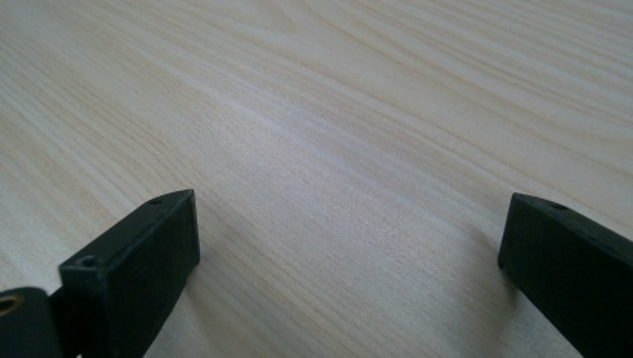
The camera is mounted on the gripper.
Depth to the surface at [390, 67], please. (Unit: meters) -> approx. 0.135 m
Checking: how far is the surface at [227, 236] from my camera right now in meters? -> approx. 0.103 m
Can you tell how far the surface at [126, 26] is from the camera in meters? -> approx. 0.148 m
